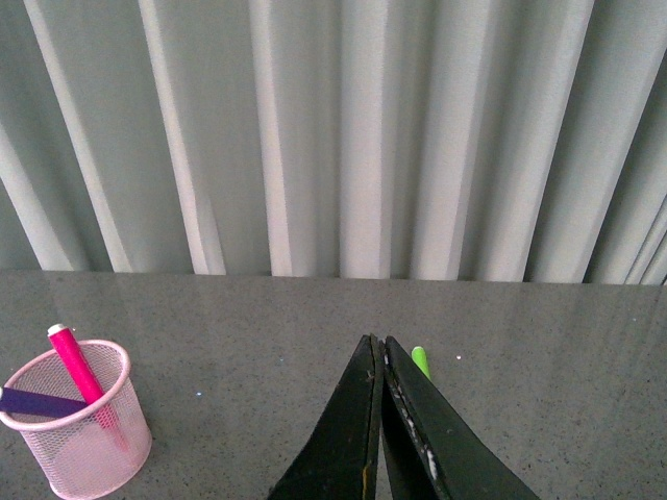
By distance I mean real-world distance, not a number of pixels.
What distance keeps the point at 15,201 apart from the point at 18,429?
44.8 cm

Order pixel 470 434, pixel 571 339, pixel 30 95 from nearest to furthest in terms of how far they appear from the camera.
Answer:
pixel 470 434 < pixel 571 339 < pixel 30 95

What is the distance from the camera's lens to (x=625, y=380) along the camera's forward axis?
1.461 feet

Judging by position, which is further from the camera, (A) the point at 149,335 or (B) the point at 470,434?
(A) the point at 149,335

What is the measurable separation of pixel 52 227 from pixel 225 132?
0.31m

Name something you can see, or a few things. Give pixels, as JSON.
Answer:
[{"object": "green marker", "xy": [419, 359]}]

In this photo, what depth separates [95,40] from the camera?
492mm

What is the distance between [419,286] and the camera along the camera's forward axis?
2.012 feet

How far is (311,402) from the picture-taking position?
423mm

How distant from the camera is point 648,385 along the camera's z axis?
1.435ft

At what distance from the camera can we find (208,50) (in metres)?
0.50

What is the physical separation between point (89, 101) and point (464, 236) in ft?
1.77

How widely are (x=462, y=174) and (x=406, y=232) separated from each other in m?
0.13

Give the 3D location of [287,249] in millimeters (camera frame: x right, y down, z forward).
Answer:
(-70, -8, 617)

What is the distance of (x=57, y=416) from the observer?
0.31m

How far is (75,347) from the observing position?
0.34 meters

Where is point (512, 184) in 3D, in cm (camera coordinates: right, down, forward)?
(24.0, -9.5, 55.7)

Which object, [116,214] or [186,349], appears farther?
[116,214]
